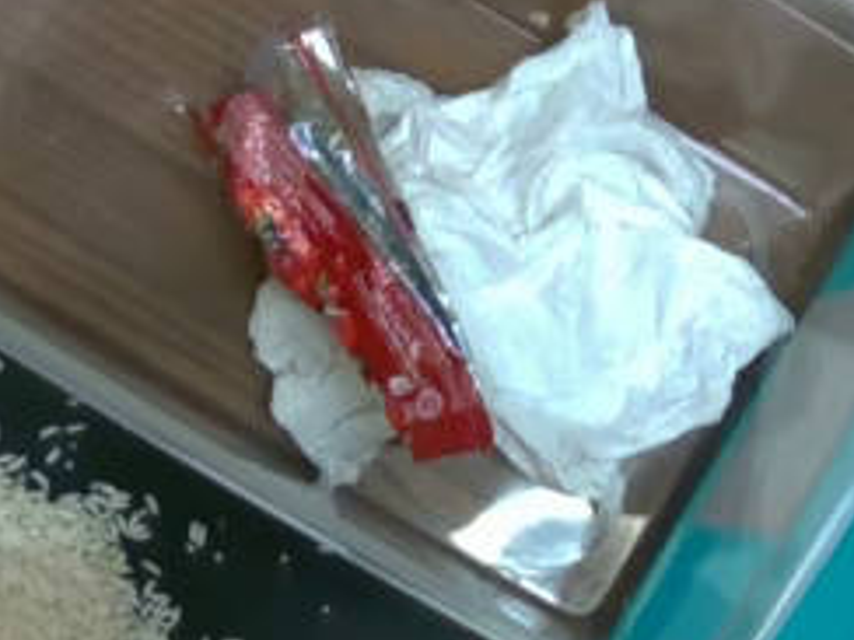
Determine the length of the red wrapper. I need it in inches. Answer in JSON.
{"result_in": 5.0}
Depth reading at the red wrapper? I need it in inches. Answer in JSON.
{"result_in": 12.7}
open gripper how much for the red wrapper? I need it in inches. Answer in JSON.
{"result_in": 1.5}
